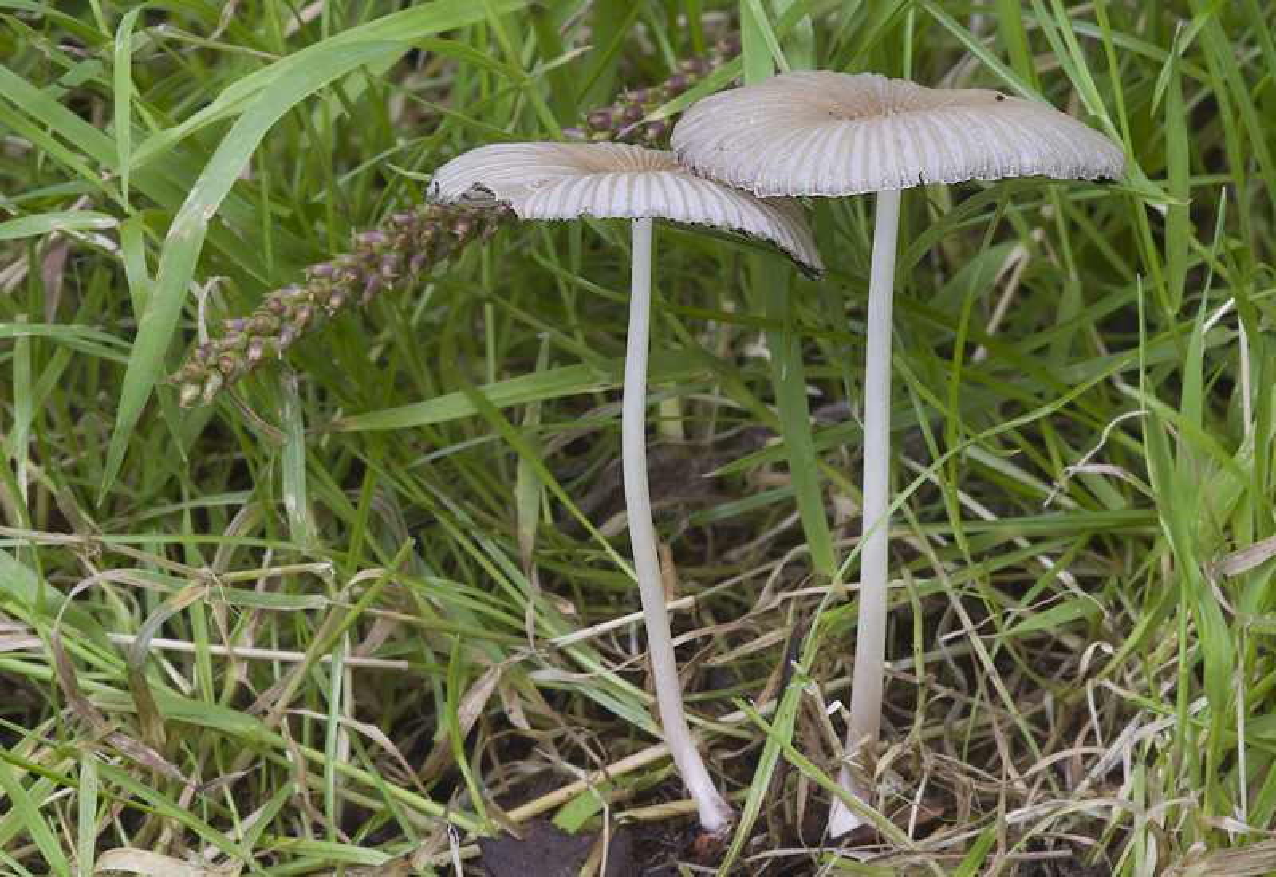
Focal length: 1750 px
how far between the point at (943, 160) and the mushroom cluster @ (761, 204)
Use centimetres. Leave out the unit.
2.1
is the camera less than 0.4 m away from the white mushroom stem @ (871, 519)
yes
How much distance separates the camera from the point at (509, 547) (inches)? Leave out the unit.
8.6
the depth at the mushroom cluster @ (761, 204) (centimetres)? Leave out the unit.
17.3
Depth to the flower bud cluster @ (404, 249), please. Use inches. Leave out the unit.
7.6
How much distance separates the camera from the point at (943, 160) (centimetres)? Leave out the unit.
15.9
